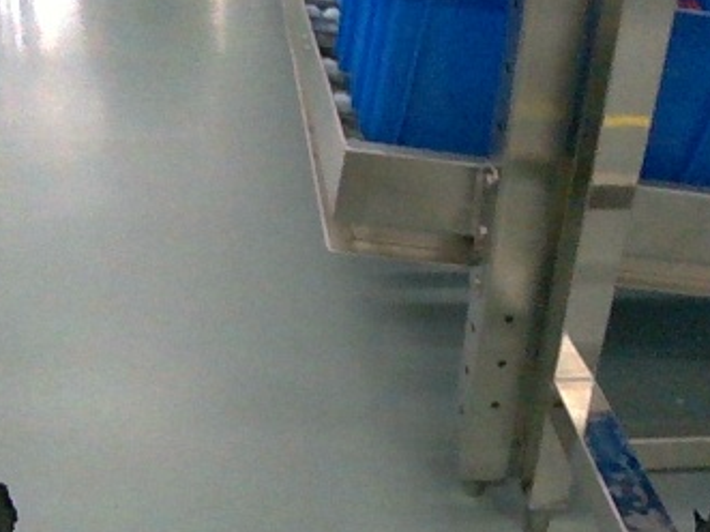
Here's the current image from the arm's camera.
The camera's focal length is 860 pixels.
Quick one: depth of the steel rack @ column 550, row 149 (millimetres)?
Around 727 millimetres.
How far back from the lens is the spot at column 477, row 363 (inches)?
Its depth is about 32.7 inches.
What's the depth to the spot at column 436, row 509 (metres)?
Roughly 0.901 metres.
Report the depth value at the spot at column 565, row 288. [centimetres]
74.2 centimetres or so.
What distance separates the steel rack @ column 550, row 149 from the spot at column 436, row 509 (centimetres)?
~39.9 centimetres
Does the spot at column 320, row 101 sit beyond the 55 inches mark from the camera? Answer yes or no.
No.
